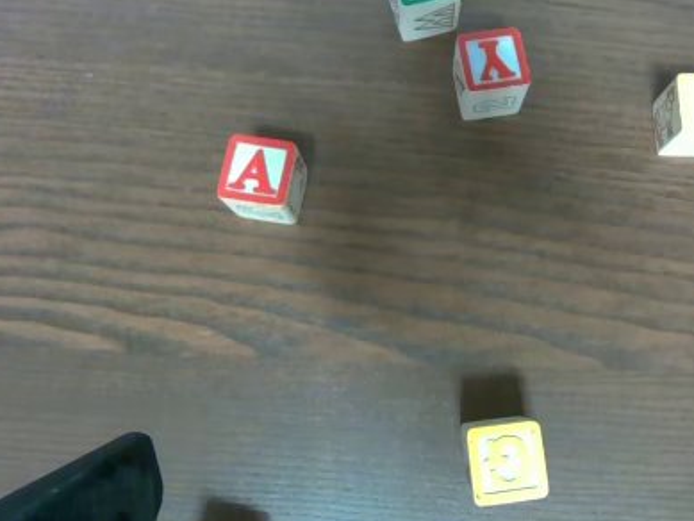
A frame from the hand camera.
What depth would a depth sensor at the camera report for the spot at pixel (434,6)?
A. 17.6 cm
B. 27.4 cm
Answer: B. 27.4 cm
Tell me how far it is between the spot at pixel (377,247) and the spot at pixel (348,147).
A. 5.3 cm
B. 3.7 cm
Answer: A. 5.3 cm
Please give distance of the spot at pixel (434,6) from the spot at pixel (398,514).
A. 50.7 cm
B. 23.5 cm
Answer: B. 23.5 cm
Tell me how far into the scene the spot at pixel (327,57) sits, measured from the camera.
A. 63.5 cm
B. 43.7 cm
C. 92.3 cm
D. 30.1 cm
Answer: D. 30.1 cm
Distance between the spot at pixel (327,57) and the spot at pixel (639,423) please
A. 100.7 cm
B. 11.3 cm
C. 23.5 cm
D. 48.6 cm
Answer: C. 23.5 cm
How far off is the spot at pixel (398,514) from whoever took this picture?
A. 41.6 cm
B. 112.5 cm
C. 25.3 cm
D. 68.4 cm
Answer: C. 25.3 cm
